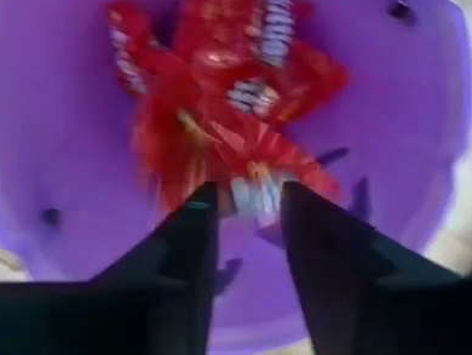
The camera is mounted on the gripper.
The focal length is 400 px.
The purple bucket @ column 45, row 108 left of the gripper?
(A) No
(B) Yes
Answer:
(B)
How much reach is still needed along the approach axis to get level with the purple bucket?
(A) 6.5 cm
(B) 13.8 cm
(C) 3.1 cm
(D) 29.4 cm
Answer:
(A)
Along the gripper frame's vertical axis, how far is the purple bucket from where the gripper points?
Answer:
up by 0.7 cm
